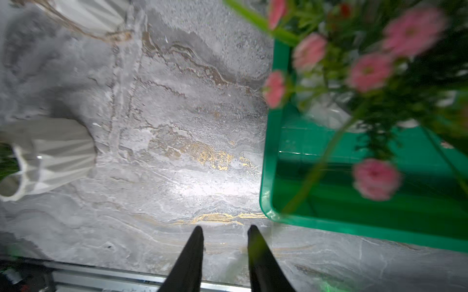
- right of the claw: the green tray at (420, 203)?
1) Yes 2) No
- 1
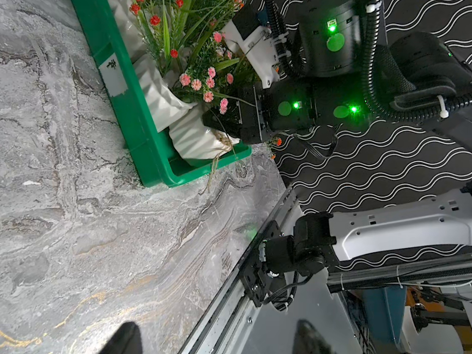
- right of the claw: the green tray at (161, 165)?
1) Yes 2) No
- 2
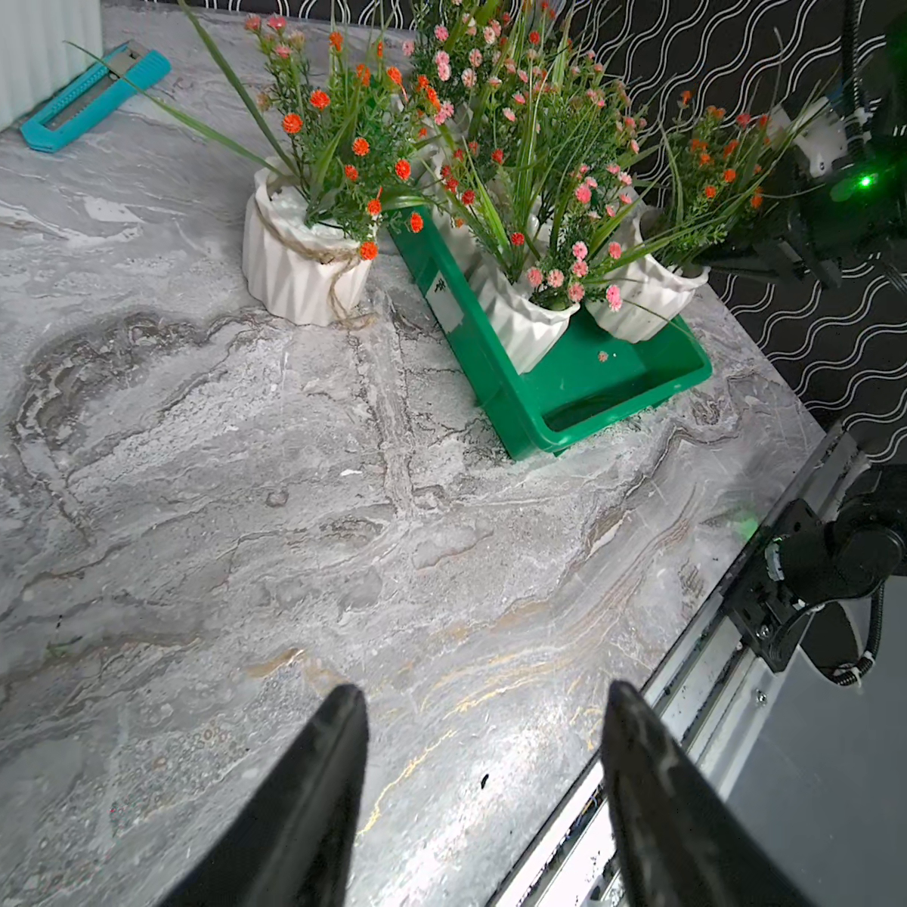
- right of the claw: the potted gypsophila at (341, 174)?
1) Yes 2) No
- 2
